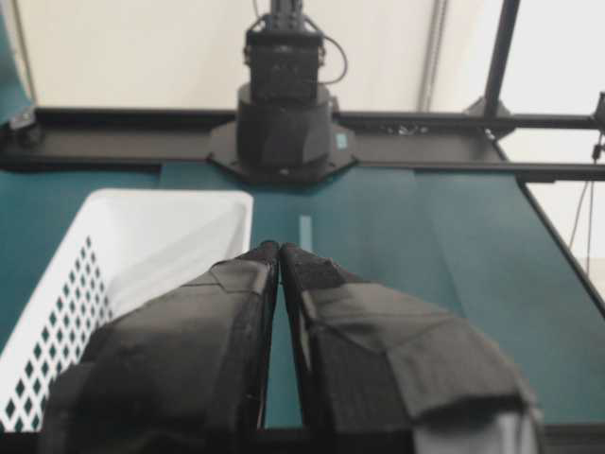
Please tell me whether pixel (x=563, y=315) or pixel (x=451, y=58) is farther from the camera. Pixel (x=451, y=58)
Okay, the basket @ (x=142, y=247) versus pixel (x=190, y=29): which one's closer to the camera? The basket @ (x=142, y=247)
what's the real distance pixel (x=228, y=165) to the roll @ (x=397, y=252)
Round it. Can't see any roll
